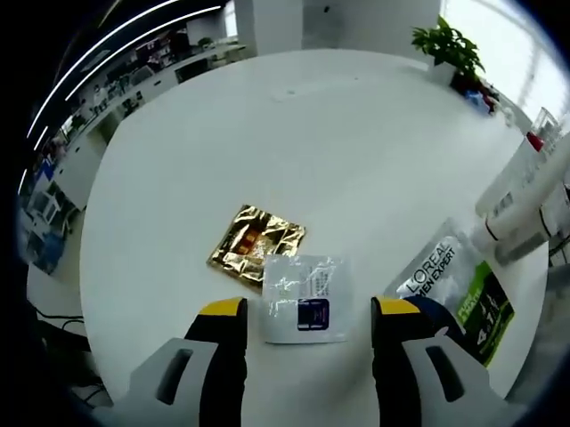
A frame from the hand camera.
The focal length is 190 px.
Operator: For this image, determine the depth of the round white table at [293, 125]. Measure in cm. Roughly is fine. Tell me briefly.
Robot: The camera is 23 centimeters from the round white table at [293, 125].
Operator: From the viewpoint of this shot, is the dark blue label at [313, 315] under 5 centimeters away? Write 1 for yes and 0 for no.
Robot: 0
Operator: Distance of the point at [455, 256] from the lens in cm? Roughly is fine. Tell me briefly.
Robot: About 13 centimeters.
Operator: Depth estimate for the point at [188, 189], please. Measure in cm. Roughly is fine. Tell me briefly.
Robot: 18 centimeters from the camera.
Operator: Estimate how far the dark blue label at [313, 315] lies from the round white table at [293, 125] in the physical scene. Measure in cm. Roughly is fine. Tell me briefly.
Robot: My estimate is 22 centimeters.
Operator: What's nearer the camera in this picture, the point at [276, 186] or the point at [372, 146]? Tell me briefly.
Robot: The point at [276, 186], it seems.
